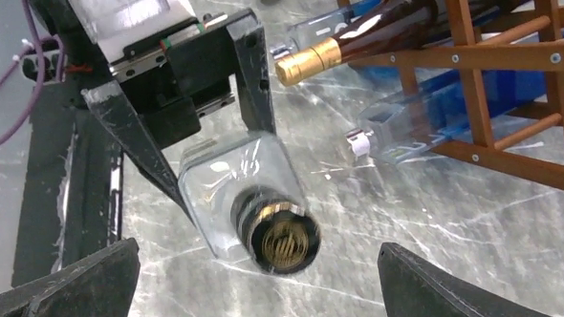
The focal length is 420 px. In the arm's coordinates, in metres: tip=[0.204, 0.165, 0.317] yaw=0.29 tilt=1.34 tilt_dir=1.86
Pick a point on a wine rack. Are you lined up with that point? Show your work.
Wine rack: pixel (555, 56)
Going straight down, the gripper lands at: (257, 259)
Offset right in the picture ≈ 0.214 m
Offset up in the picture ≈ 0.183 m
Picture right, in the arm's axes = (cos(yaw), sin(yaw)) = (cos(0.29), sin(0.29)) = (0.958, 0.286)
Picture up, in the arm's axes = (-sin(yaw), cos(yaw)) = (-0.286, 0.958)
Move = offset right * picture right + offset up * picture up = 0.214 * (0.958, 0.286) + 0.183 * (-0.286, 0.958) = (0.153, 0.237) m
Goal = tip + move = (0.204, 0.165) + (0.153, 0.237) = (0.357, 0.402) m
Length of the move = sqrt(0.153^2 + 0.237^2) = 0.282 m
Lined up (within 0.02 m)? 0.282 >= 0.02, so no
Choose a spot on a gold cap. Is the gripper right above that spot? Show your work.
Gold cap: pixel (314, 59)
Going straight down, the gripper lands at: (257, 259)
Offset right in the picture ≈ 0.044 m
Offset up in the picture ≈ 0.261 m
Picture right, in the arm's axes = (cos(yaw), sin(yaw)) = (cos(0.29), sin(0.29)) = (0.958, 0.286)
Picture up, in the arm's axes = (-sin(yaw), cos(yaw)) = (-0.286, 0.958)
Move = offset right * picture right + offset up * picture up = 0.044 * (0.958, 0.286) + 0.261 * (-0.286, 0.958) = (-0.032, 0.263) m
Goal = tip + move = (0.204, 0.165) + (-0.032, 0.263) = (0.172, 0.428) m
Length of the move = sqrt((-0.032)^2 + 0.263^2) = 0.265 m
Lined up (within 0.02 m)? 0.265 >= 0.02, so no
